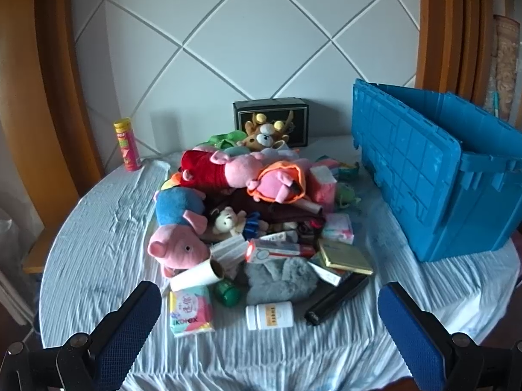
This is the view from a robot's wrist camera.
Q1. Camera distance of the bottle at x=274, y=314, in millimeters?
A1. 406

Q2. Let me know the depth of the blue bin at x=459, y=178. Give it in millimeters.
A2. 363

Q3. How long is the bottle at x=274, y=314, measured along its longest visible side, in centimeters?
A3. 7.6

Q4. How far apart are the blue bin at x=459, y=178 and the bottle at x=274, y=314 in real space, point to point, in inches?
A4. 15.2

